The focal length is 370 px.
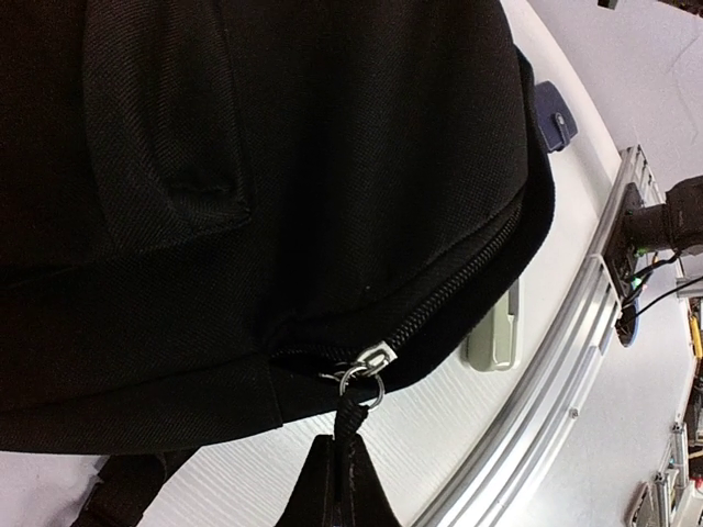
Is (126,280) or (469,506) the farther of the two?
(469,506)

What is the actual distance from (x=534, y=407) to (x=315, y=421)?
0.207m

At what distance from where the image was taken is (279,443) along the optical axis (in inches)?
8.02

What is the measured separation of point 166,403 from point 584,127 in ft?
1.866

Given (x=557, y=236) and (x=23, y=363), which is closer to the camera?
(x=23, y=363)

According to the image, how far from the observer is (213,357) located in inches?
5.01

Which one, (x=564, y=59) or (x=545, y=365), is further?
(x=564, y=59)

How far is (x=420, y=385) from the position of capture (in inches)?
9.92

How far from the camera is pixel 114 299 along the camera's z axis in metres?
0.117

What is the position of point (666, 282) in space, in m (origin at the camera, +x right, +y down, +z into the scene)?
(0.592, 0.047, 0.505)

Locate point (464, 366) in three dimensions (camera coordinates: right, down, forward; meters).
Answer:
(0.094, 0.085, 0.271)

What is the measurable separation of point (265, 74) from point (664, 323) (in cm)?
71.6

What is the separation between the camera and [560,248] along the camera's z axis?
0.354 m

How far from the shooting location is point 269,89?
129mm

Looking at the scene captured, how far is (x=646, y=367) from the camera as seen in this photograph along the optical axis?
1.399 feet

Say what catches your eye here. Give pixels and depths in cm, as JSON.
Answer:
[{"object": "bag", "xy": [553, 116], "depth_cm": 35.9}, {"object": "metal slider", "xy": [376, 356], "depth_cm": 10.7}]

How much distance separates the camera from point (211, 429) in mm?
120

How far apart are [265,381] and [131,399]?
0.052 meters
